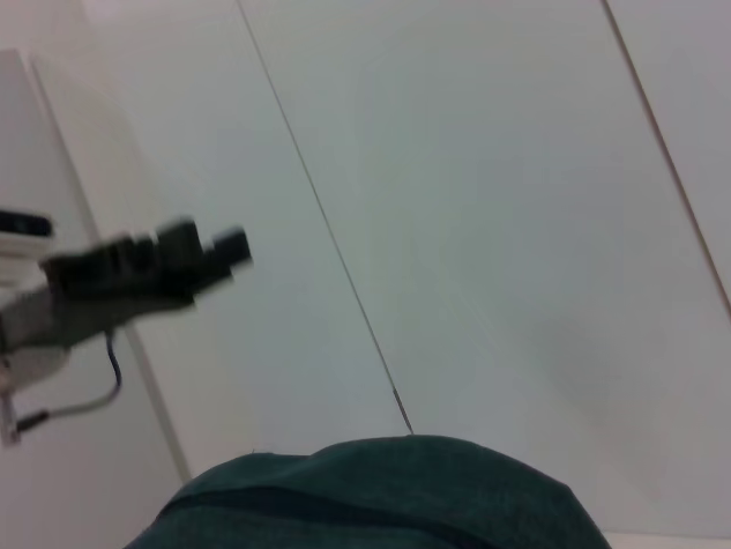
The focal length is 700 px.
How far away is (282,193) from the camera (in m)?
0.75

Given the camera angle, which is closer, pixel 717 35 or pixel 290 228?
pixel 717 35

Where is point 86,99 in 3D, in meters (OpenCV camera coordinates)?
(-0.407, -0.254, 1.032)

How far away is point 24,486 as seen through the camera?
4.059 ft

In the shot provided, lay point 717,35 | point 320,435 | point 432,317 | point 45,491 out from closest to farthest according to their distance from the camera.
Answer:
1. point 717,35
2. point 432,317
3. point 320,435
4. point 45,491

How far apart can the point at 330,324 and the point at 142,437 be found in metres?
0.68

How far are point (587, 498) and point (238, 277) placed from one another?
0.48 meters

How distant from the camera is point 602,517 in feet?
1.86

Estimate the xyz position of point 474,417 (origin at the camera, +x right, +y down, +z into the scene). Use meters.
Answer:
(0.099, 0.131, 0.636)

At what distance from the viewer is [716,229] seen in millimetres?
435

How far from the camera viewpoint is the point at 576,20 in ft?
1.51

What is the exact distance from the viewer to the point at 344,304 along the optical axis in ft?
2.38

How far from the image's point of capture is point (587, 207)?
1.621ft

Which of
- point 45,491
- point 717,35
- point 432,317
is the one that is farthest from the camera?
point 45,491

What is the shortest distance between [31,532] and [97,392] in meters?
0.26

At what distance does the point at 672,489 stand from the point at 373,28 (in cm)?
43.0

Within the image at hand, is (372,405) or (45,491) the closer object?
(372,405)

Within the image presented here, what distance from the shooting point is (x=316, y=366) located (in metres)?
0.80

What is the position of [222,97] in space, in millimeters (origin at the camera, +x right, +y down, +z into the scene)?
(-159, -196, 781)

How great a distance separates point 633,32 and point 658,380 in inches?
9.24

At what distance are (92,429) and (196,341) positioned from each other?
40.4 cm

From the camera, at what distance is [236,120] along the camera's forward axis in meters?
0.78
